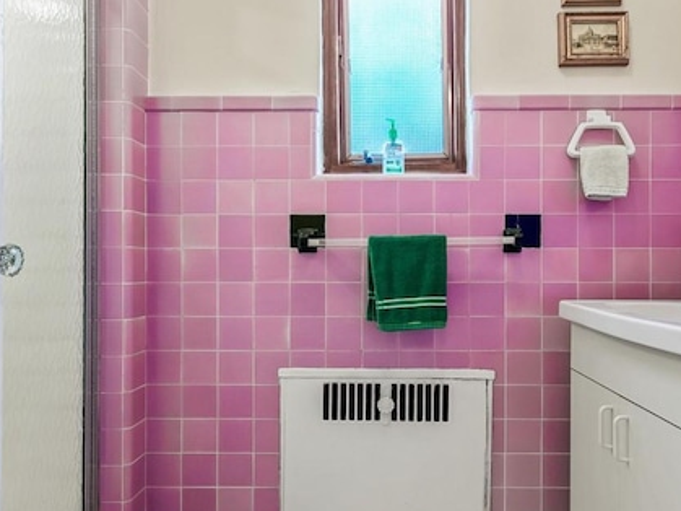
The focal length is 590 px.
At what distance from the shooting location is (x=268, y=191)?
5.85 ft

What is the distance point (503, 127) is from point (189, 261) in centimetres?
101

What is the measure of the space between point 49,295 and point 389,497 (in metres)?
1.06

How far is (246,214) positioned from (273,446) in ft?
2.29

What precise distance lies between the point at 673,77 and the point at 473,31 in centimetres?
61

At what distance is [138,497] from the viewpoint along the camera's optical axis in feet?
5.67

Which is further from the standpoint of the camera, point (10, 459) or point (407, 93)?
point (407, 93)

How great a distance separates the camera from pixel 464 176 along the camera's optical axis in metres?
1.74

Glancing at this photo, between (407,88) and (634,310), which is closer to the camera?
(634,310)

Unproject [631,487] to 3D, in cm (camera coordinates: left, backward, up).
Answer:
(-61, -119, -49)

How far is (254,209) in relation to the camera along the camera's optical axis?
178 centimetres

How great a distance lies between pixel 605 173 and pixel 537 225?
0.24 meters

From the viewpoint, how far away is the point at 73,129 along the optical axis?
1.59 meters

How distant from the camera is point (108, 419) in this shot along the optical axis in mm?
1649

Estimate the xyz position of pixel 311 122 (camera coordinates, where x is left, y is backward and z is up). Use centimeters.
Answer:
(8, -178, 40)

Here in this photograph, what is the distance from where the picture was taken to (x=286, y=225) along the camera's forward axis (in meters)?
1.77

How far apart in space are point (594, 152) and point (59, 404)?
1.57m

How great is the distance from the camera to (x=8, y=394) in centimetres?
129

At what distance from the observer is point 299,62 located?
180 cm

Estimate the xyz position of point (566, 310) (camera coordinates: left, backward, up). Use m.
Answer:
(-0.62, -1.57, -0.15)
